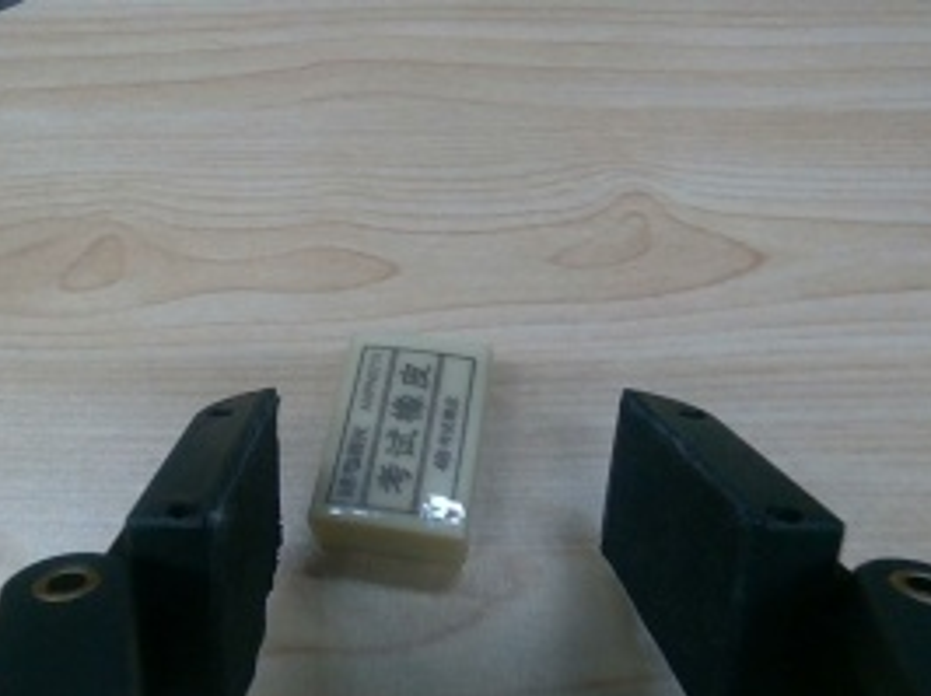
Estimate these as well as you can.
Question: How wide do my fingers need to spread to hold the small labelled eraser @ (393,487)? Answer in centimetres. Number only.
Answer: 2.0

